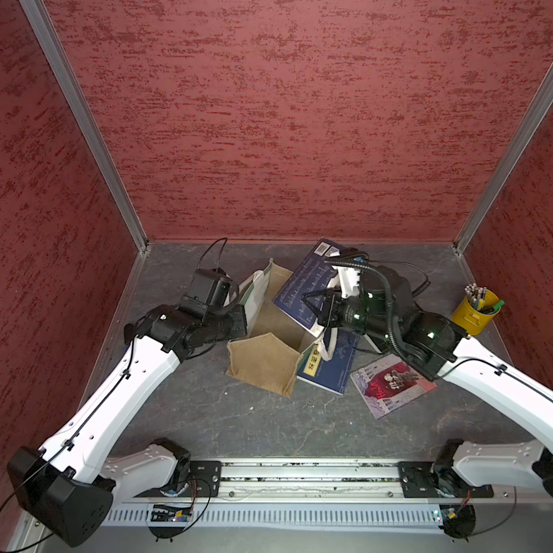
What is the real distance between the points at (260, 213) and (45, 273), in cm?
64.2
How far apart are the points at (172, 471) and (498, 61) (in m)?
1.161
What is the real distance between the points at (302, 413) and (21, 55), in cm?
102.1
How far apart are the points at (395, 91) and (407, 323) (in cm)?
63.6
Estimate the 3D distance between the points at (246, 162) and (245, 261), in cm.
34.4
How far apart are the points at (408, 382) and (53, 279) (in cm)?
93.7
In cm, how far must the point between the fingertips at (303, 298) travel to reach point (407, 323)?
22.3
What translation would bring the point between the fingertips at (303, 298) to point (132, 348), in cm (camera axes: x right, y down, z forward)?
-25.3, 5.5, -21.2
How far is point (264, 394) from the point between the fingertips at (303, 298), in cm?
34.4
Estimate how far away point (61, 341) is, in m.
0.827
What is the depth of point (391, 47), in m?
0.773
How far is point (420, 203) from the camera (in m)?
1.131
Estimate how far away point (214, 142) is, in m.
0.954
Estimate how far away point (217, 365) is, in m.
0.935
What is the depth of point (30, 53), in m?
0.727
